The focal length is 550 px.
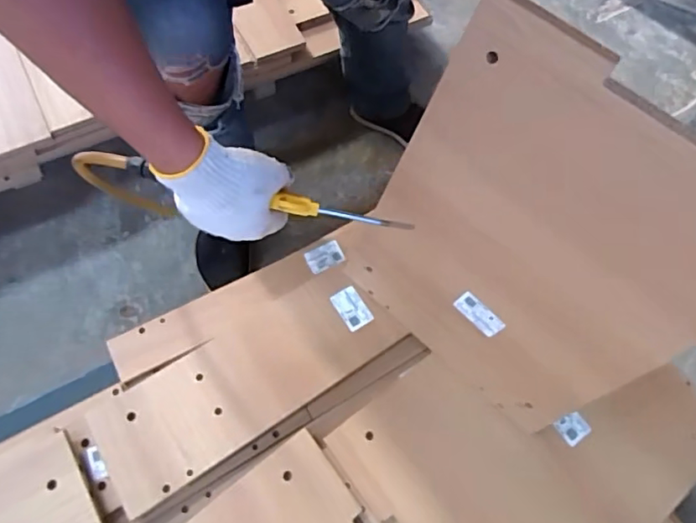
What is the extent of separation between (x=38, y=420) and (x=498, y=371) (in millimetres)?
603

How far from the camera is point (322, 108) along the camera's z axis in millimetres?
1169

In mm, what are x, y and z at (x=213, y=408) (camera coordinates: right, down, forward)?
(-178, 188, 738)

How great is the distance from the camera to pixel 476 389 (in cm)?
79.5

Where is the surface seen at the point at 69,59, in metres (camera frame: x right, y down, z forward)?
(-0.207, -0.150, 0.385)

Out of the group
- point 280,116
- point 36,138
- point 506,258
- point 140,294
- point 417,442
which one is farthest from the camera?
point 280,116

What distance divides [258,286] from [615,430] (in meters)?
0.527

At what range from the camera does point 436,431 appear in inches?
30.71

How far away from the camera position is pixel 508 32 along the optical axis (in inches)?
18.20

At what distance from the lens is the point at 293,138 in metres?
1.147

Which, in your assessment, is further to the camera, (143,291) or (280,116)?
(280,116)

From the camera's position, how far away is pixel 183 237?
1.026 metres

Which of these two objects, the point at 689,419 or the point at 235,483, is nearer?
the point at 235,483

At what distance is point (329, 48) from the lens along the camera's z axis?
1.027 metres

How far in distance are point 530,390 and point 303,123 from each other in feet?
2.307

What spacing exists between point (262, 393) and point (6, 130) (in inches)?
22.93

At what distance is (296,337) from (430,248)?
0.238 metres

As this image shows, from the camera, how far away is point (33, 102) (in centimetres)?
85.6

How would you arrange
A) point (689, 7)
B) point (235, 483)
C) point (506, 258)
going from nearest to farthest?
point (506, 258) < point (235, 483) < point (689, 7)

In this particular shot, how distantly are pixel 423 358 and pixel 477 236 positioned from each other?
25.2 centimetres

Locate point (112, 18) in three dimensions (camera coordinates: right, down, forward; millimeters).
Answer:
(-180, -185, 395)

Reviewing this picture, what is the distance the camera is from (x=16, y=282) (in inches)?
37.53

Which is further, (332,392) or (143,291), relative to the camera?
(143,291)
